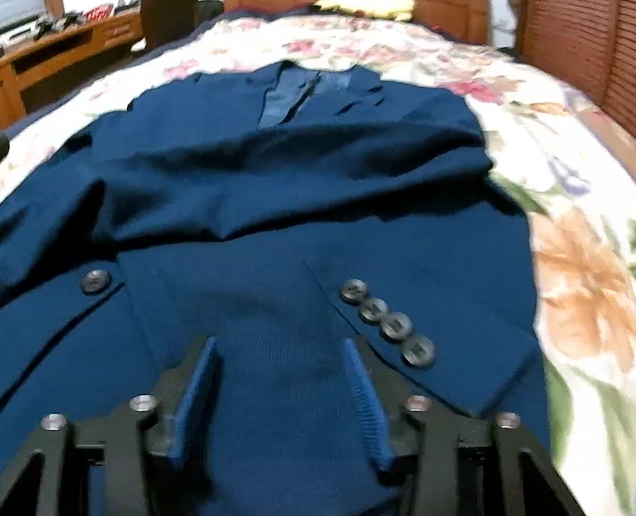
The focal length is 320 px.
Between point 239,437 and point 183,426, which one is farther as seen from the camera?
point 239,437

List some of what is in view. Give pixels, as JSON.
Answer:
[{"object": "jacket", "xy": [282, 200]}]

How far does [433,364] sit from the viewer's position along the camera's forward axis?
0.377ft

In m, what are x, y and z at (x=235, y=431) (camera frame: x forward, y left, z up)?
(0.089, 0.025, -0.056)

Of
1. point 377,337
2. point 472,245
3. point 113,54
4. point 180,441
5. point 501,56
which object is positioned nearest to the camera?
point 180,441

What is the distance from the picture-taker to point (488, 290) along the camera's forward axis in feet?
0.499

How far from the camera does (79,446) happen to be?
5.3cm

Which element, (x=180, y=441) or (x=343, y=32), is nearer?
(x=180, y=441)

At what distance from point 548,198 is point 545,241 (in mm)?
75

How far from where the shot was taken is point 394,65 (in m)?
0.619

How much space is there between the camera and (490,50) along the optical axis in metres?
1.055

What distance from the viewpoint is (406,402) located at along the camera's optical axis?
8.1cm

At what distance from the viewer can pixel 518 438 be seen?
0.063m

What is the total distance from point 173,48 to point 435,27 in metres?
1.209

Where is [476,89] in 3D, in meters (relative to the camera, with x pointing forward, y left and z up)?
(0.514, -0.327, 0.332)

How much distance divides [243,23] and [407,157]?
1.452 m

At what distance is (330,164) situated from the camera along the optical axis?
0.199 m

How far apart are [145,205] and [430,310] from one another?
168 mm
